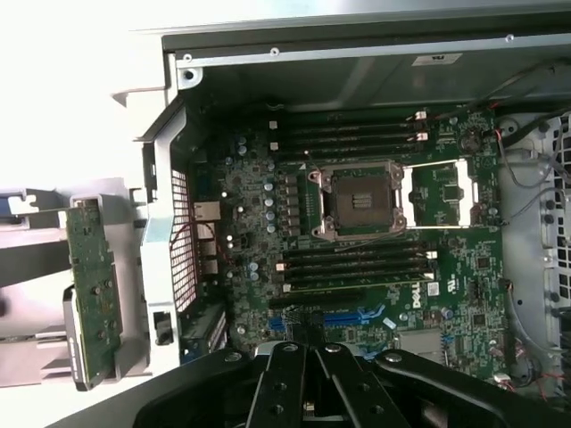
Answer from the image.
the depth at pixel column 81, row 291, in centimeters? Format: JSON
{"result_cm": 29.0}

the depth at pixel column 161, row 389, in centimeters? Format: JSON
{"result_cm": 8.5}

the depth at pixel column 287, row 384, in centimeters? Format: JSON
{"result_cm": 8.5}

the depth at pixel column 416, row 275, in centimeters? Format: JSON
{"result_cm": 34.9}

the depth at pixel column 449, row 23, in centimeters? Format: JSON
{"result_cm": 20.0}

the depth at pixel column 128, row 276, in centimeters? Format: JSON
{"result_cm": 36.5}

